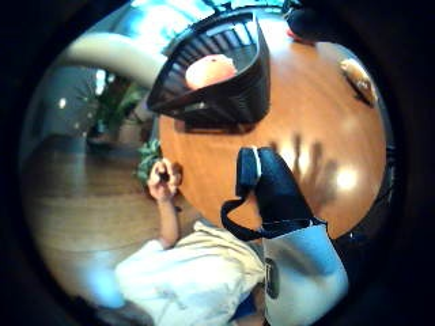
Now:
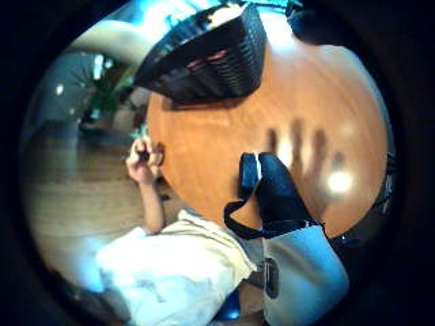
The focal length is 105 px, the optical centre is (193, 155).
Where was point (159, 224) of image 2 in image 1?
[176, 237]
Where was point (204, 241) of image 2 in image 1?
[221, 250]
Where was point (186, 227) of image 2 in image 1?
[203, 238]
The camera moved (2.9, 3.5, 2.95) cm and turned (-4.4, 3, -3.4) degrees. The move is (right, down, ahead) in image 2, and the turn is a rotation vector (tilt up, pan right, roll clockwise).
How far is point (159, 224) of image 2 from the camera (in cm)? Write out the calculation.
In image 1: (176, 237)
Lens distortion: too large to triangulate
Estimated depth ≈ 31.5 cm
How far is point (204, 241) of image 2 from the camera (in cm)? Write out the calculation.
In image 1: (221, 250)
Lens distortion: too large to triangulate
Estimated depth ≈ 21.0 cm
